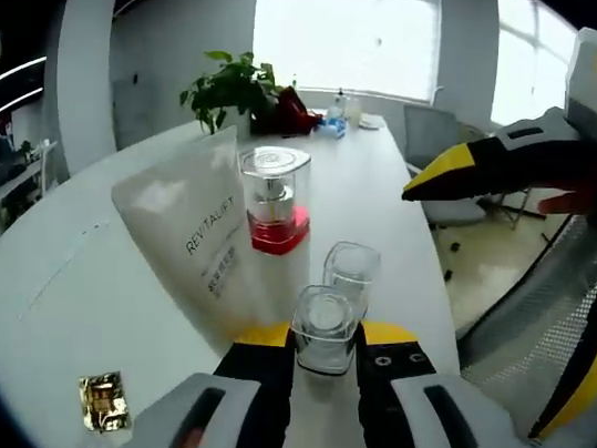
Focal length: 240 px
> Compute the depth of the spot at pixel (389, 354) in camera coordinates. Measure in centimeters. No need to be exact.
roughly 7 cm
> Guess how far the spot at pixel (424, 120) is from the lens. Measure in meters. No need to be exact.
roughly 1.19 m
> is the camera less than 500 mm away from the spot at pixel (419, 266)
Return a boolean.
true
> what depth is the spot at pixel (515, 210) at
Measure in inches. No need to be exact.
roughly 72 in
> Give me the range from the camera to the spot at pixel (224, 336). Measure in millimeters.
roughly 92 mm
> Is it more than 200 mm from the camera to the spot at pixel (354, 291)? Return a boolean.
false
